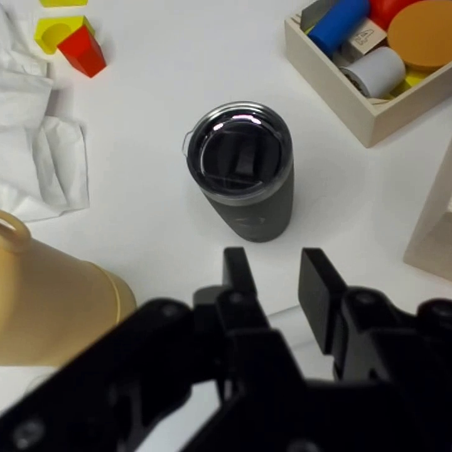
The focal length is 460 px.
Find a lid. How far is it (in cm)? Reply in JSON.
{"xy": [241, 148], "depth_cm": 31.5}
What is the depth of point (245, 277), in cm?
14.3
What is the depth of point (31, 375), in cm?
44.9
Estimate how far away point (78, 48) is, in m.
0.497
